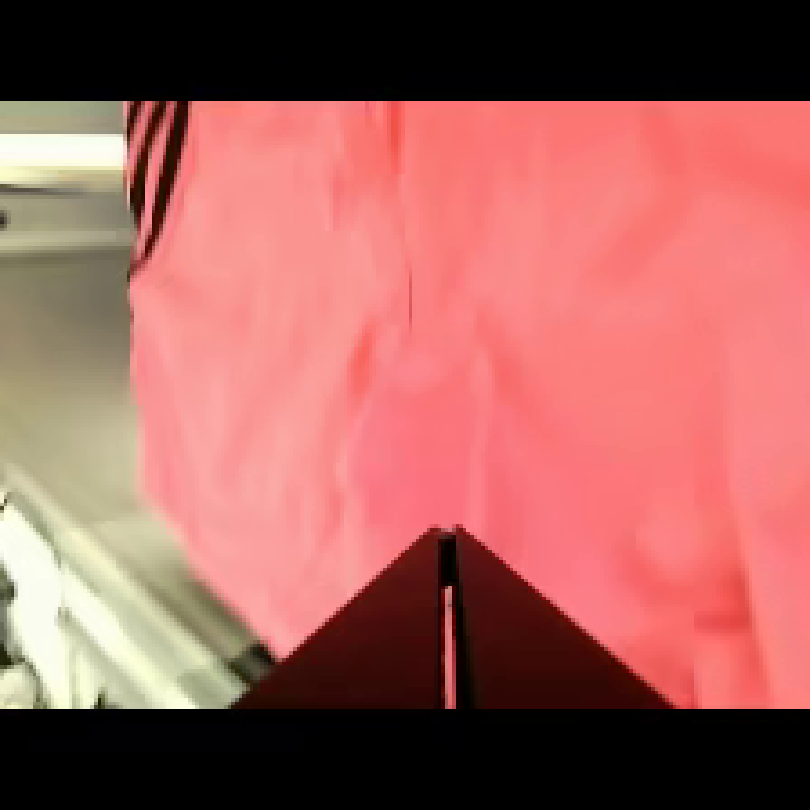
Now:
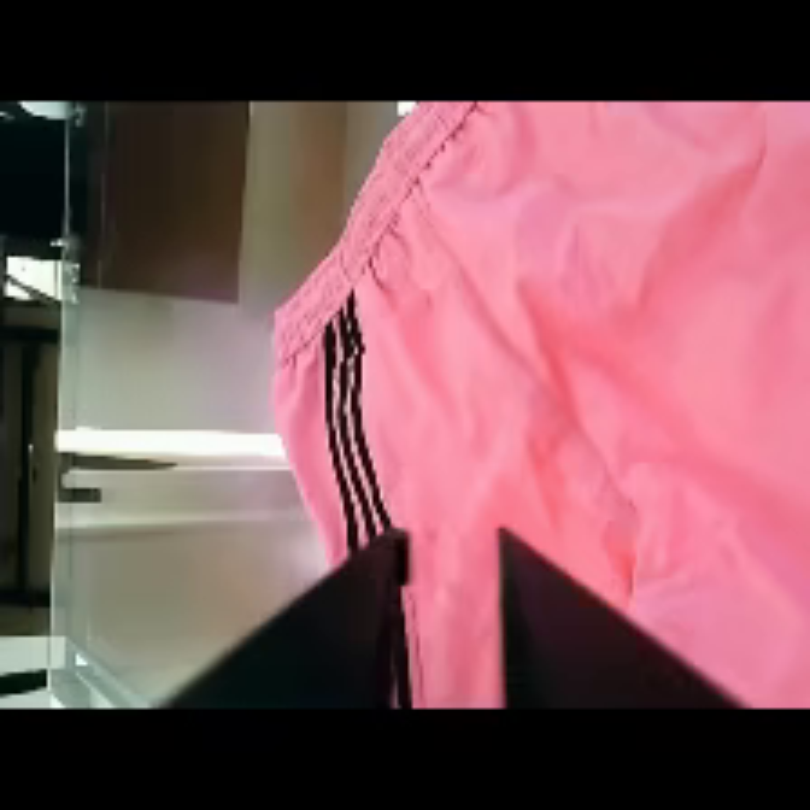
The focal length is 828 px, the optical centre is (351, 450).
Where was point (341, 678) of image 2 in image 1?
on the gripper
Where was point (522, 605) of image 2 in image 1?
on the gripper
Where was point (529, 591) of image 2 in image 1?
on the gripper
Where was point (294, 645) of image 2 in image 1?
on the gripper
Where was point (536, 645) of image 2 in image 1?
on the gripper
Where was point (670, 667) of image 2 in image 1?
on the gripper
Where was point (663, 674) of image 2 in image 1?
on the gripper
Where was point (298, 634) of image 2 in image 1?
on the gripper
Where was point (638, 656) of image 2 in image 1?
on the gripper
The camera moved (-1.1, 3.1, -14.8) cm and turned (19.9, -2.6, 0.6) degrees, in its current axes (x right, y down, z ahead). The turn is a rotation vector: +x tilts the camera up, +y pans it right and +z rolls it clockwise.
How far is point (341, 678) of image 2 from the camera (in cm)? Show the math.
Same point in image 1: it moves with the camera, so can't triangulate
Estimated depth ≈ 10.8 cm
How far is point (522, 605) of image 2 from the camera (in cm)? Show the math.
Same point in image 1: it moves with the camera, so can't triangulate
Estimated depth ≈ 13.4 cm
